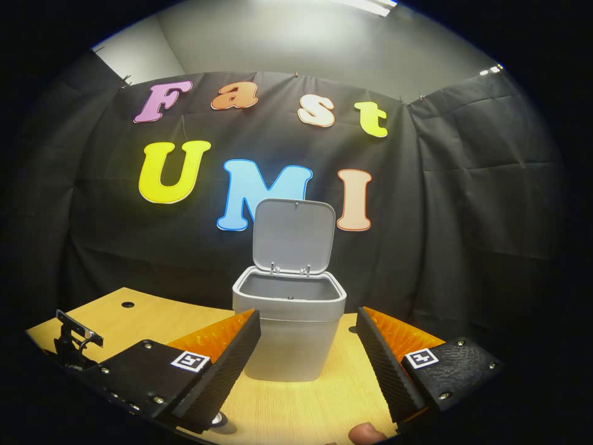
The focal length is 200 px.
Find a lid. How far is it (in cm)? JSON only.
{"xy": [293, 221], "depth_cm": 46.6}
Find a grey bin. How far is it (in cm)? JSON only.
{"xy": [285, 286], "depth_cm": 48.2}
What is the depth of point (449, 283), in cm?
71.1
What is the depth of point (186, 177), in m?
0.625
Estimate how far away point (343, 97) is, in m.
0.837
